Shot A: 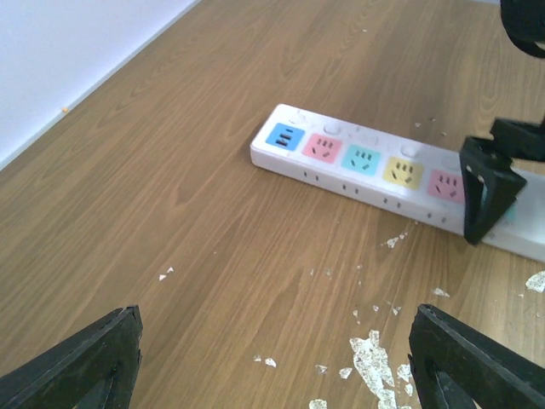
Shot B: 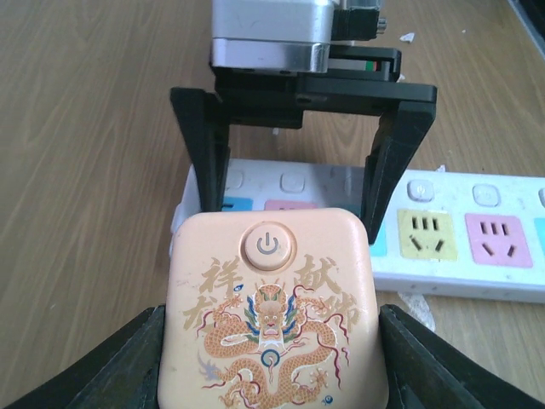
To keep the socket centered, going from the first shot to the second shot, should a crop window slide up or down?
down
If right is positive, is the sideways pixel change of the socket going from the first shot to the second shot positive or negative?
positive
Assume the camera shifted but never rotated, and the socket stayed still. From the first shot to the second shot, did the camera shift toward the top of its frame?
yes
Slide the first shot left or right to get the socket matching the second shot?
right
